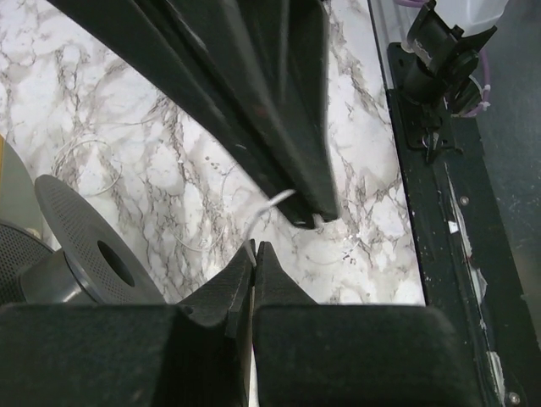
1. What's the distance to the spot at pixel (394, 214) from the camera position? No need to be exact.
Maybe 45 cm.
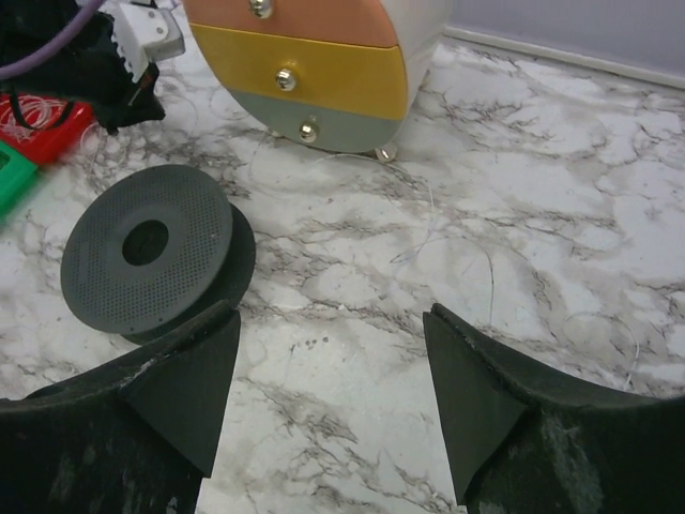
2. What's the distance to the spot at pixel (461, 368) from the camera position? No need to be exact.
Maybe 10 cm.
